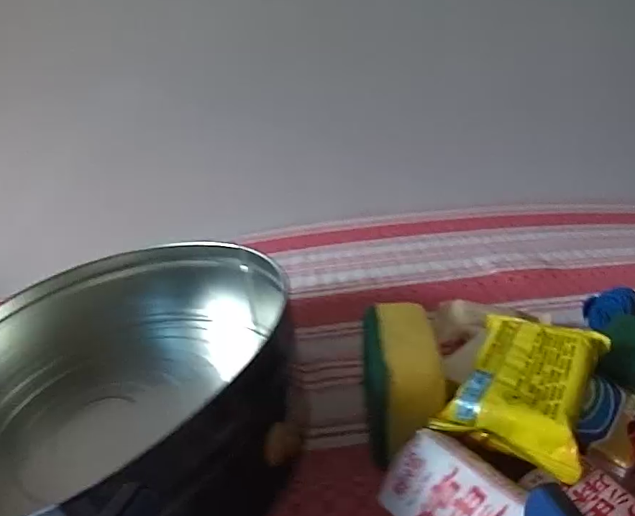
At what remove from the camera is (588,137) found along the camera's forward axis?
1.771 ft

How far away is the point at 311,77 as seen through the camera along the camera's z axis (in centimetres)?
49.2

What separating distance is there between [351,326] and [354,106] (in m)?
0.309

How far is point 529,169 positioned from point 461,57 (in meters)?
0.180

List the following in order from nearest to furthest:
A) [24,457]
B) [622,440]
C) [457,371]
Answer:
[622,440] → [457,371] → [24,457]

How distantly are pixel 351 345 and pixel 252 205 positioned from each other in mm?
305

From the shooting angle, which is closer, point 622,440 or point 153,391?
point 622,440

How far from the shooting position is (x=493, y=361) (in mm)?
170

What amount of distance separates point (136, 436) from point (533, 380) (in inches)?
8.13

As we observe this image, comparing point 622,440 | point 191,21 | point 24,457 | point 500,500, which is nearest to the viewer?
point 500,500

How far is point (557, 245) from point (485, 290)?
0.146 metres

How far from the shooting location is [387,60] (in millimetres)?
492

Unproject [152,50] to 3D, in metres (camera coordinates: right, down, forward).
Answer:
(-0.192, -0.256, 0.458)

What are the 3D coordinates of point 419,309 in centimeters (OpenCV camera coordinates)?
(4.7, 2.3, 20.0)

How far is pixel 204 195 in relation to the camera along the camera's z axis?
0.527 meters

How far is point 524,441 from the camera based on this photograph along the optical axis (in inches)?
5.27

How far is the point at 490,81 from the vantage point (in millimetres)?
507

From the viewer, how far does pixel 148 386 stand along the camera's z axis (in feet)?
0.871

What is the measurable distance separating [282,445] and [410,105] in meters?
0.453

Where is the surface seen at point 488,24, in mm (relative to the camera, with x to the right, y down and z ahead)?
(206, -312, 480)

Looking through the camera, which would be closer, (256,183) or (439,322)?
(439,322)

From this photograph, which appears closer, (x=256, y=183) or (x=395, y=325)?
(x=395, y=325)

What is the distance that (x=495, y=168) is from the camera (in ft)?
1.801
